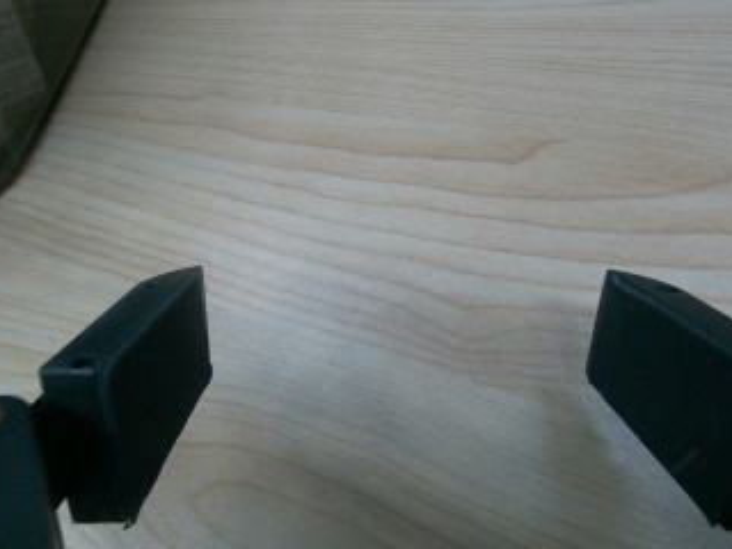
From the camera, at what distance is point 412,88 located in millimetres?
182

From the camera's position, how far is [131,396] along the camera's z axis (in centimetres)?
6.7

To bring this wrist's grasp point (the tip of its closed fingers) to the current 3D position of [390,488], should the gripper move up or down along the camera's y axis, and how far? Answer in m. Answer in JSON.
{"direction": "down", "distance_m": 0.039}

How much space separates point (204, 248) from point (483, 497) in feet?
0.336

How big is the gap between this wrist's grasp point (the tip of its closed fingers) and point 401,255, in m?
0.029

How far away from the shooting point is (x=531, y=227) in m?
0.138

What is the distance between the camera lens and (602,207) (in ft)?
0.455

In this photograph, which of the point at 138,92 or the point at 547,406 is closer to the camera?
the point at 547,406

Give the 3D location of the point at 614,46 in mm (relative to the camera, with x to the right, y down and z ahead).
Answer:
(88, -81, 179)

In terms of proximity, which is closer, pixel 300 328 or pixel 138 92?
pixel 300 328

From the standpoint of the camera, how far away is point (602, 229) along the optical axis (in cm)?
13.4

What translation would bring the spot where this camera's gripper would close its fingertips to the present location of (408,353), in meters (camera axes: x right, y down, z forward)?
(0.005, 0.013, 0.009)

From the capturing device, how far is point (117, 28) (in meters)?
0.244

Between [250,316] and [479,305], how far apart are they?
60 millimetres

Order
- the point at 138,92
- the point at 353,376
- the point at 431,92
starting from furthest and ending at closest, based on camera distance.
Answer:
the point at 138,92 > the point at 431,92 > the point at 353,376

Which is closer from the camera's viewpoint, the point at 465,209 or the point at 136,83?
the point at 465,209

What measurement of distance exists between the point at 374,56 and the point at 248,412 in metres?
0.147

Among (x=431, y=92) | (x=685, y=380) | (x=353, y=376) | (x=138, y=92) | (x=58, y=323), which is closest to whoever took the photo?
(x=685, y=380)

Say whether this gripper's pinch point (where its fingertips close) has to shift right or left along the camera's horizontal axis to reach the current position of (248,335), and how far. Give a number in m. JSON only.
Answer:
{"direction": "left", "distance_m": 0.036}

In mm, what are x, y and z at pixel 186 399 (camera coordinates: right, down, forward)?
(-31, 22, 85)

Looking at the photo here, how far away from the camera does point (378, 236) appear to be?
143 millimetres

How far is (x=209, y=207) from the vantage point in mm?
160

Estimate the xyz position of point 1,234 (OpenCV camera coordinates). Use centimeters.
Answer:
(-12.6, -1.4, 16.6)

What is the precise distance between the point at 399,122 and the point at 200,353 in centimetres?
11.3

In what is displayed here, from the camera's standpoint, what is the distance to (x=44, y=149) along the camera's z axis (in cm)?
19.2

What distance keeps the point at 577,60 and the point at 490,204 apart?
7.5cm

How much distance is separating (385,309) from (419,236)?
1.00 inches
